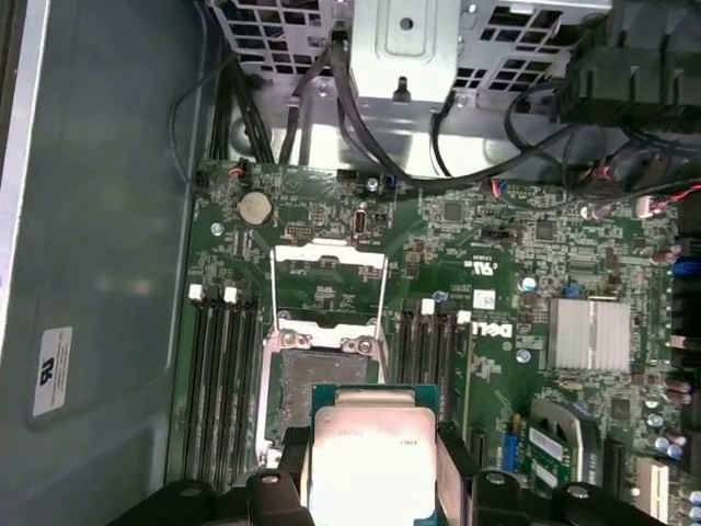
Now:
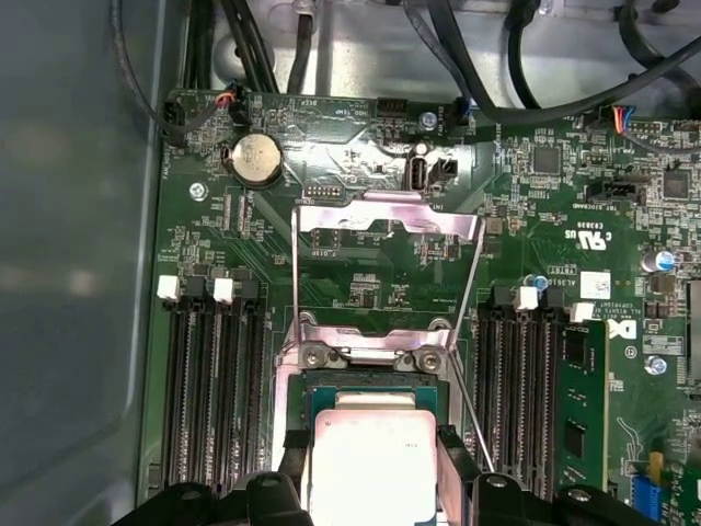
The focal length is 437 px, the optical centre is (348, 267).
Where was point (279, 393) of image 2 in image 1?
[265, 364]
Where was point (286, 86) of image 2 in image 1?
[279, 154]
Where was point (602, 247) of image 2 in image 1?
[490, 273]
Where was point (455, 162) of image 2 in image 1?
[386, 215]
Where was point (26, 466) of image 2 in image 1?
[117, 389]
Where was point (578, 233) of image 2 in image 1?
[473, 263]
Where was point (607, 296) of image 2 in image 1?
[492, 307]
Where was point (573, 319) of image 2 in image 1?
[458, 321]
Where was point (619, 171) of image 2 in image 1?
[504, 221]
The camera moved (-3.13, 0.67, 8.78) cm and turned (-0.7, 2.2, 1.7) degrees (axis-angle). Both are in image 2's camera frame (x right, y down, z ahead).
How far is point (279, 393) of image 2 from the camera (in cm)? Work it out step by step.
Match in image 1: (265, 364)
Lens distortion: small
Corrected for the turn = (265, 364) rotated by (0.7, -2.2, -1.7) degrees = (251, 362)
Shift in y = 362 - 393 = -31 px
Pixels from centre = 362 - 267 = 95 px
Depth = (focal length * move down - pixels from centre * move ahead) / shift = (437 * 0.67 - 95 * 8.78) / (-31) = (292.79 - 834.1) / (-31) = -541.31 / (-31) = 17.5 cm
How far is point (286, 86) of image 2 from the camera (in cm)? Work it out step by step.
Match in image 1: (279, 154)
Lens distortion: small
Corrected for the turn = (279, 154) rotated by (0.7, -2.2, -1.7) degrees = (258, 150)
Shift in y = 150 - 86 = 64 px
Pixels from centre = 150 - 267 = -117 px
Depth = (focal length * move down - pixels from centre * move ahead) / shift = (437 * 0.67 - (-117) * 8.78) / 64 = (292.79 - (-1027.26)) / 64 = 1320.05 / 64 = 20.6 cm
